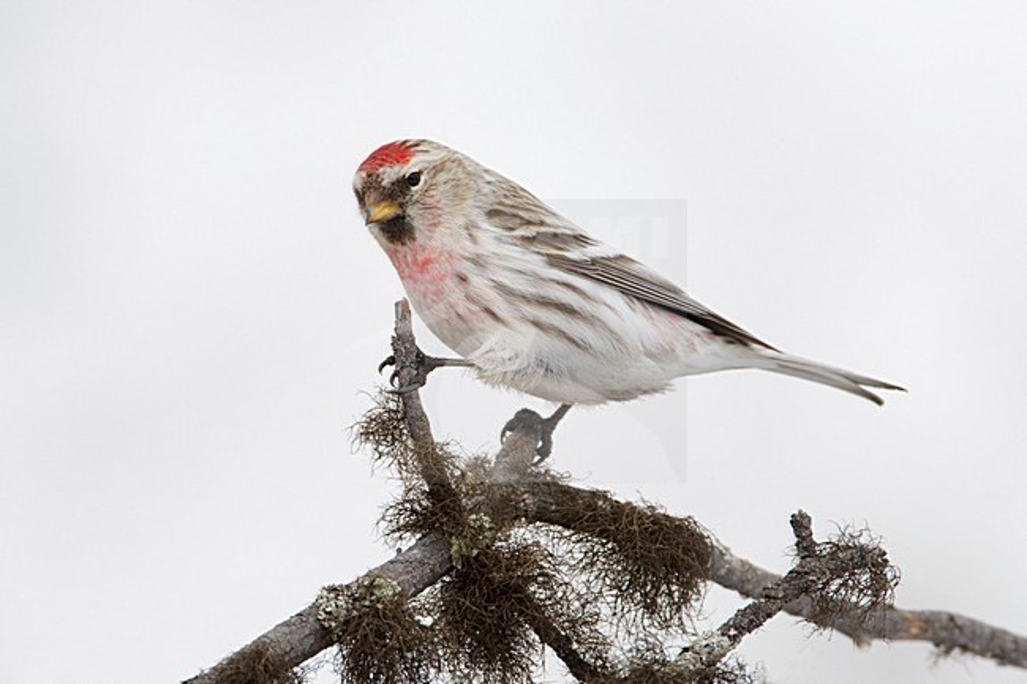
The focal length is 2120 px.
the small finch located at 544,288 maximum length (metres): 0.12
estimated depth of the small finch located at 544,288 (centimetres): 45
